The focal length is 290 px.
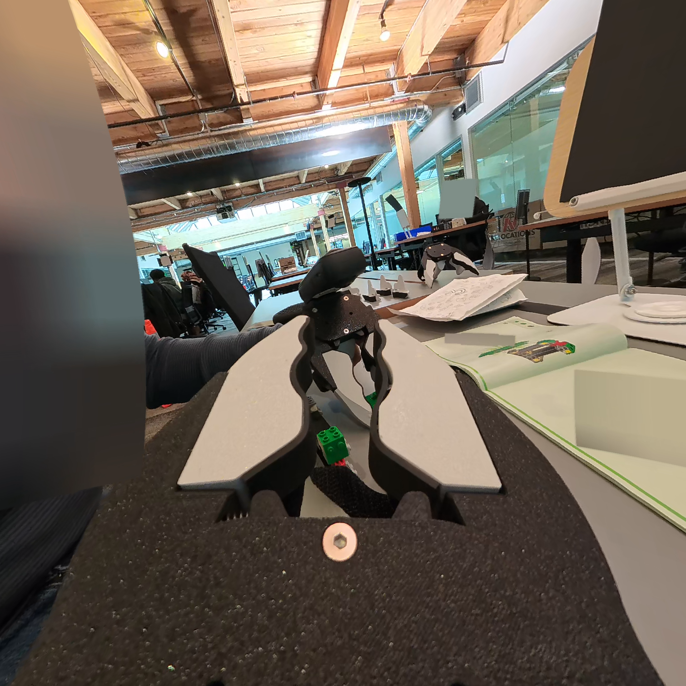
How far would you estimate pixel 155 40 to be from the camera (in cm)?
308.1

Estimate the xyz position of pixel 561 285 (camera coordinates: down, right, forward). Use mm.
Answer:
(-126, 476, 628)

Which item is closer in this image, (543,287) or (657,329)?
(657,329)

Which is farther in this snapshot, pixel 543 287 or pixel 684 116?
pixel 543 287

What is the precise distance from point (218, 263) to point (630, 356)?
1.33m

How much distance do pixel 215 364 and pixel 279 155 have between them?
5499mm

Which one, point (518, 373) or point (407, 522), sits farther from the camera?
point (518, 373)

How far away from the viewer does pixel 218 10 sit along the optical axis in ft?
8.28

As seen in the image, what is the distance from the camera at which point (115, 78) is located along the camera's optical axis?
2982mm

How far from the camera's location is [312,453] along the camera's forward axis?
7.9 cm

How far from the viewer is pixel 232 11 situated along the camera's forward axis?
2963mm

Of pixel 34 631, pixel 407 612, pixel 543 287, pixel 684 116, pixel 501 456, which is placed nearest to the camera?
pixel 407 612

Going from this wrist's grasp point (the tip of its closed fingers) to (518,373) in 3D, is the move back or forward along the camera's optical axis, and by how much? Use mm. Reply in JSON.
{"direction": "forward", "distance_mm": 169}

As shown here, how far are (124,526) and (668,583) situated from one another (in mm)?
216

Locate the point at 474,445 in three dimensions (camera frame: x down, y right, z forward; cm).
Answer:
(2.5, 3.2, 7.1)

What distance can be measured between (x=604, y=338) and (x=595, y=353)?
21 mm

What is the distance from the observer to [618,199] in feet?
1.18

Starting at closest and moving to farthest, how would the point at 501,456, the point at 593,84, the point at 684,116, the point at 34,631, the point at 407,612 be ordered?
the point at 407,612 < the point at 501,456 < the point at 34,631 < the point at 684,116 < the point at 593,84

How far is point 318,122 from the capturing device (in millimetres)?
4354

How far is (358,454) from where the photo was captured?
26.4 cm

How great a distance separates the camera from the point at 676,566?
0.14 metres

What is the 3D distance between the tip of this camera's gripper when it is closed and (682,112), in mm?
463

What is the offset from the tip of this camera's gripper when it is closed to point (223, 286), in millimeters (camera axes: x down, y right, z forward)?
(-207, -460, 964)

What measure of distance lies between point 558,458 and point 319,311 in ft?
0.80

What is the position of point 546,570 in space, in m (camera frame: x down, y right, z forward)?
(0.039, 0.035, 0.050)

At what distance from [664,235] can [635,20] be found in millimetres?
2050

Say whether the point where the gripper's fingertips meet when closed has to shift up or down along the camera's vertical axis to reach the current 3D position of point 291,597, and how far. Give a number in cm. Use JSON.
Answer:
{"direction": "down", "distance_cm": 4.8}
